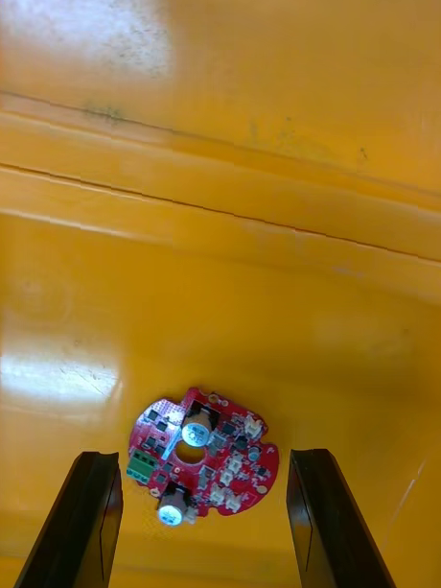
(1) Less than 400 mm between the lens and the round red circuit board at (201, 455)?
Solution: yep
(2) Which is at a greater distance from the camera, pixel (200, 79) or pixel (261, 509)?
Solution: pixel (261, 509)
(3) Between pixel (157, 7) and pixel (174, 515), how much farther out is the latter in mm?
Solution: 76
(4) From where this photo was taken, how far away is pixel (319, 323) in mm?
Solution: 207
